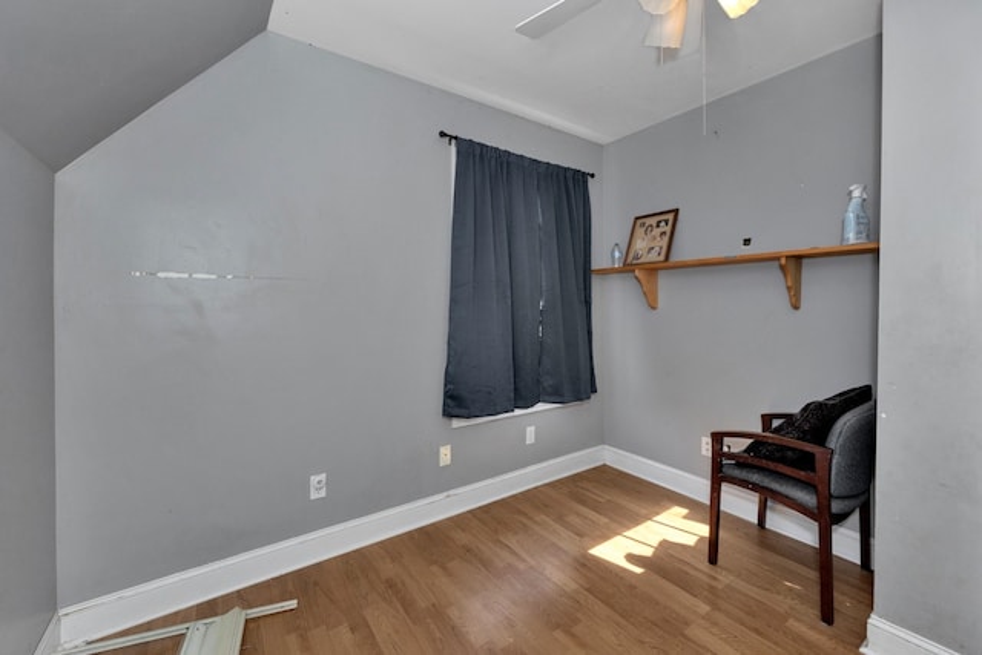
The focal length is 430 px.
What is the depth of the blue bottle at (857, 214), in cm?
197.1
